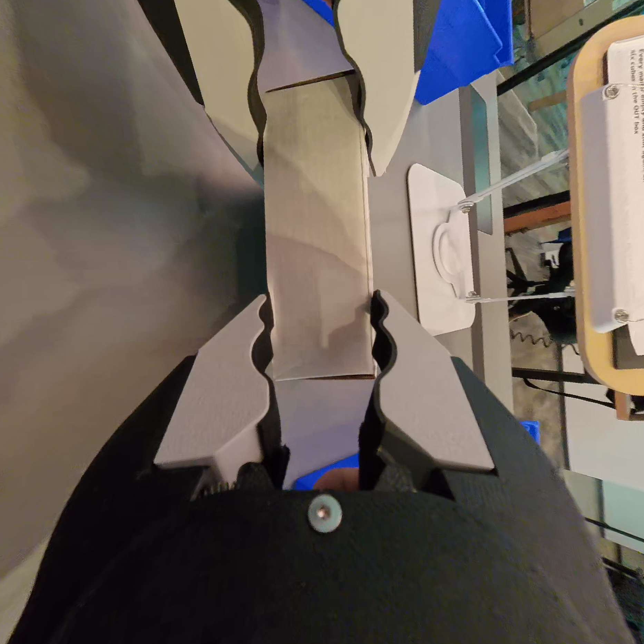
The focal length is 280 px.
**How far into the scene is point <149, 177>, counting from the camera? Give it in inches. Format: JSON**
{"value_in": 6.7}

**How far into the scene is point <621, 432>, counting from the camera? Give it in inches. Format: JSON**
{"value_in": 130.2}

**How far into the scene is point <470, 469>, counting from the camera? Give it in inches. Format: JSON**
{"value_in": 2.4}

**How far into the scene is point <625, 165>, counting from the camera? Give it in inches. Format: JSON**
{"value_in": 9.8}

